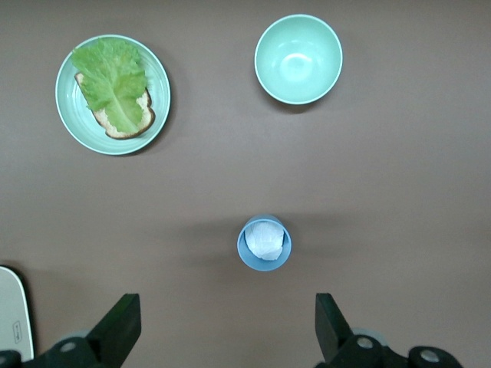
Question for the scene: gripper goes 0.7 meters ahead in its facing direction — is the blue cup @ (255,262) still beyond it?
no
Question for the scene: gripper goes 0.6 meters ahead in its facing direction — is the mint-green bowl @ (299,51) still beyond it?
no
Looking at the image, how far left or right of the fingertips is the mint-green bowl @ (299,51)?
right 96 millimeters
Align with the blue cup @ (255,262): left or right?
right
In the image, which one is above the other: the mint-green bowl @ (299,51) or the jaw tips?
the mint-green bowl @ (299,51)
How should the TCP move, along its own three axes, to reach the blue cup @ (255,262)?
right 21 millimeters, down 85 millimeters and forward 304 millimeters
